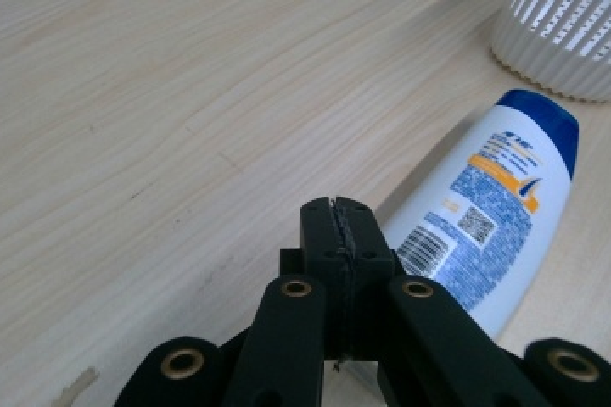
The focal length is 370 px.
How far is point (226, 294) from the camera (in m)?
0.161
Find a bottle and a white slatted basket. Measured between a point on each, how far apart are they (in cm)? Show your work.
Bottle: at (491, 211), depth: about 15.0 cm
White slatted basket: at (586, 43), depth: about 20.9 cm
Difference across the image: about 12.8 cm
Depth difference = 20.9 - 15.0 = 5.9 cm
Total distance = sqrt(difference across the image^2 + depth difference^2) = sqrt(12.8^2 + 5.9^2) = 14.1 cm
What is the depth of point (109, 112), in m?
0.206
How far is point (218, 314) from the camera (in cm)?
15.7
